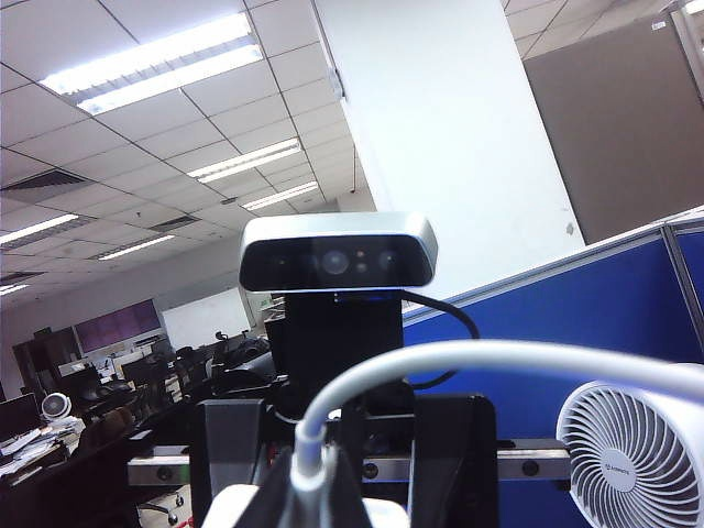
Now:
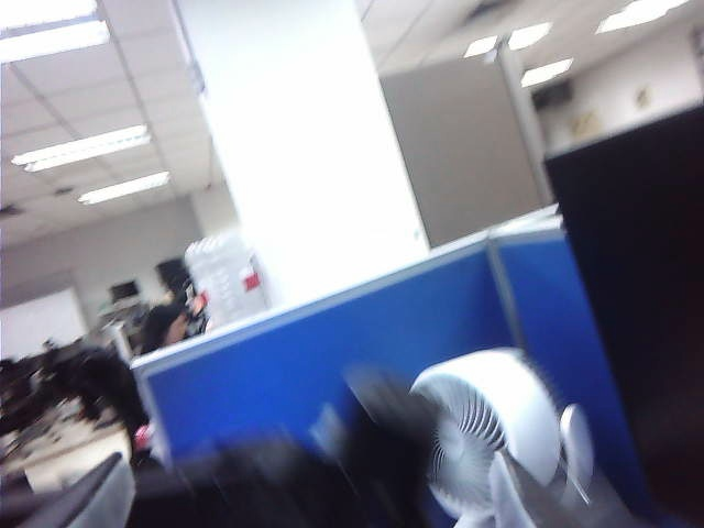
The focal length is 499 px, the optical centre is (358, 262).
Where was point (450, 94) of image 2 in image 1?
[611, 67]
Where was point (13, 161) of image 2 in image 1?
[189, 174]
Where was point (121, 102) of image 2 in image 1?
[275, 115]
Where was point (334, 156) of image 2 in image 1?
[477, 148]
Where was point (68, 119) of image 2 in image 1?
[231, 135]
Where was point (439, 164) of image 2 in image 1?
[598, 147]
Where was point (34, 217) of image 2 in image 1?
[208, 223]
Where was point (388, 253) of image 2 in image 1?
[539, 249]
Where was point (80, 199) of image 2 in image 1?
[244, 206]
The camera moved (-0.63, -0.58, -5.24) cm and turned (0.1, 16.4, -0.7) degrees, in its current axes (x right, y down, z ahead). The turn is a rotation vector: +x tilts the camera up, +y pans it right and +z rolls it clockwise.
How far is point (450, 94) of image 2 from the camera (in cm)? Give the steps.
Match in image 1: (611, 67)
Lens distortion: small
Corrected for the turn = (611, 67) rotated by (-0.1, -16.4, 0.7) degrees = (452, 88)
Shift in y = 88 − 94 = -6 px, too small to triangulate
Depth by eye ≈ 221.9 cm
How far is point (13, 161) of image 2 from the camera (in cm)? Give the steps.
Match in image 1: (189, 174)
Lens distortion: small
Corrected for the turn = (189, 174) rotated by (-0.1, -16.4, 0.7) degrees = (9, 158)
Shift in x = 9 − 13 = -4 px, too small to triangulate
Depth by eye ≈ 413.4 cm
